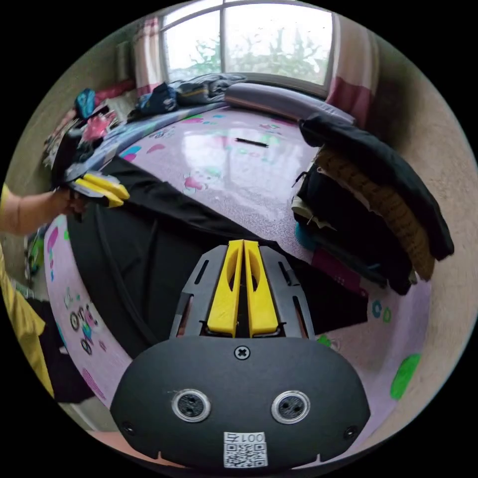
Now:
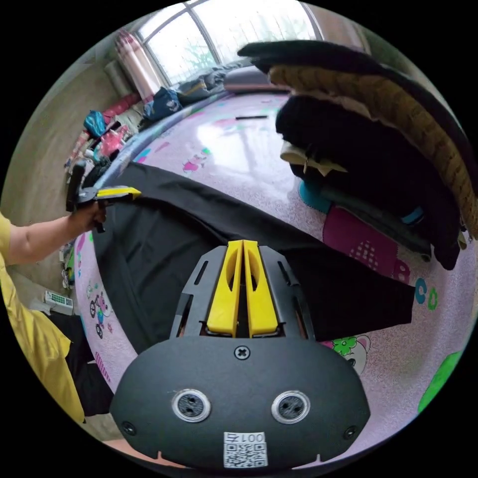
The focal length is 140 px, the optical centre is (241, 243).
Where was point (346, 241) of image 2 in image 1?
[325, 274]
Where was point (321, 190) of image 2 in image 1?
[313, 235]
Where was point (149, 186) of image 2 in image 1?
[139, 191]
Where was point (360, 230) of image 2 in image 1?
[335, 266]
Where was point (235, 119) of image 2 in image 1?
[236, 140]
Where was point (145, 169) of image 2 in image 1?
[134, 170]
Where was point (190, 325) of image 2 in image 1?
on the gripper
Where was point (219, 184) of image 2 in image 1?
[225, 212]
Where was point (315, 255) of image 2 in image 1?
[305, 284]
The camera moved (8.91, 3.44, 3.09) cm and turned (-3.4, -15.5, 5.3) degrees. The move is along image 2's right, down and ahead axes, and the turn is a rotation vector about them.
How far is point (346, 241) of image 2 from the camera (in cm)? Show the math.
In image 1: (325, 274)
Lens distortion: too large to triangulate
Depth ≈ 17.4 cm
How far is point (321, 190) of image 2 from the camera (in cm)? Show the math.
In image 1: (313, 235)
Lens distortion: too large to triangulate
Depth ≈ 19.5 cm
